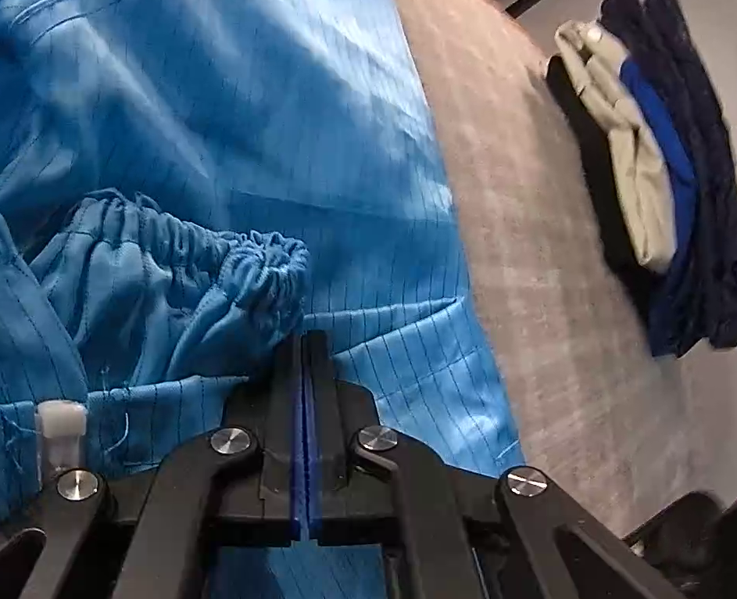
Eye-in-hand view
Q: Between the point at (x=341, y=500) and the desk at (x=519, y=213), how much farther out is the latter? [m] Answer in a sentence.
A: Depth difference is 0.176 m.
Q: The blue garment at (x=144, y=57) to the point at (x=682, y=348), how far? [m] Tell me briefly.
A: About 0.488 m.
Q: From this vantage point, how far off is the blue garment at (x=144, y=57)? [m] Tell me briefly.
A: Somewhere near 0.093 m.
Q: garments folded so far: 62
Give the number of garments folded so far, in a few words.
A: 62 garments
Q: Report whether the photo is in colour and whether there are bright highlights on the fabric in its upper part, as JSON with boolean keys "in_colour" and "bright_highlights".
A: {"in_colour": true, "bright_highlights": true}
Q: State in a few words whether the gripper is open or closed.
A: Closed, or very nearly
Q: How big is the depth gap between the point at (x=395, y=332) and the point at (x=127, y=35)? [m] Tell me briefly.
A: 0.053 m farther.
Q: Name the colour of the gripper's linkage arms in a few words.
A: Black
